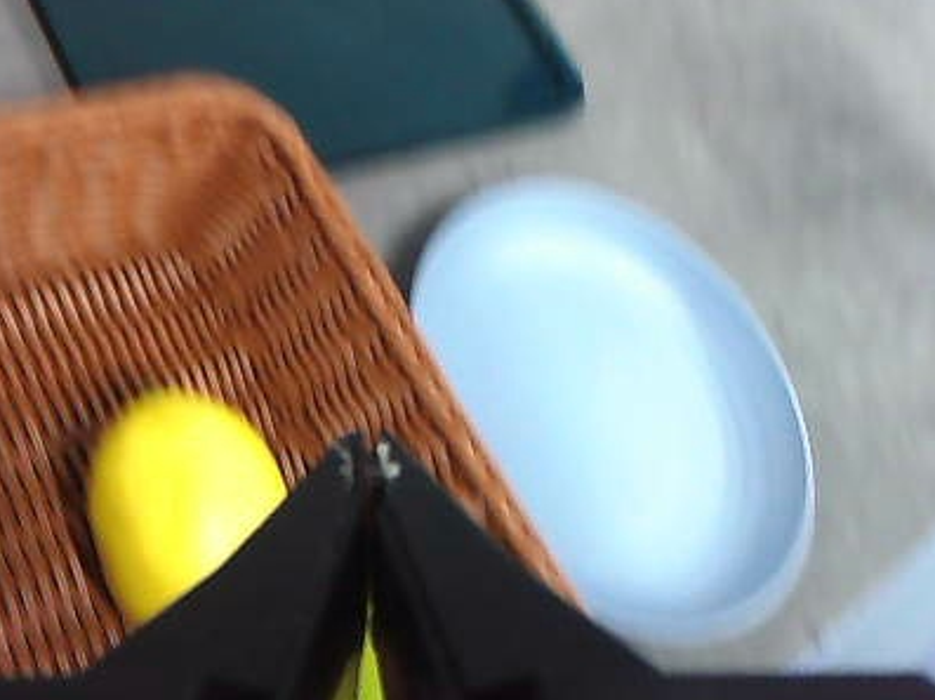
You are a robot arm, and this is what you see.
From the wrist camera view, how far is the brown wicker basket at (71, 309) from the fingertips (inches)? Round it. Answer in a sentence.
Distance from the claw tips to the brown wicker basket at (71, 309) is estimated at 10 in.
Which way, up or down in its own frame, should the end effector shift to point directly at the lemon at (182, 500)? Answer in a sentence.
In gripper coordinates, the vertical direction toward the lemon at (182, 500) is down.
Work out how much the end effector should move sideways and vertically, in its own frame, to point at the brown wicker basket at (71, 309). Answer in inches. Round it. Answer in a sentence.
The in-plane displacement from the gripper axis to the brown wicker basket at (71, 309) amounts to 4 in left and 3 in down.
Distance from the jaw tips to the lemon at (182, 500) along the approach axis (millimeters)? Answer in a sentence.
Only counting the approach direction, the lemon at (182, 500) is forward of the fingertip plane by 137 mm.
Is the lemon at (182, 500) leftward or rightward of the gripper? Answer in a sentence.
The lemon at (182, 500) is positioned to the gripper's left.
